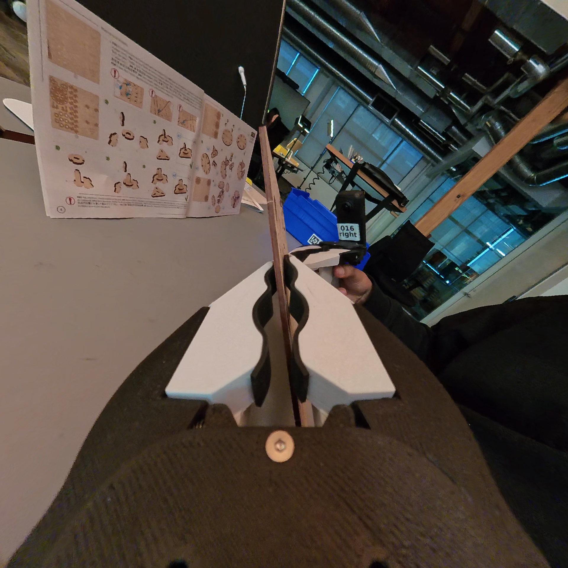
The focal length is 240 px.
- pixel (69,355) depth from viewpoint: 0.15m.
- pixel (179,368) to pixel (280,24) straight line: 0.65m.
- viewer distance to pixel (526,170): 3.16m.
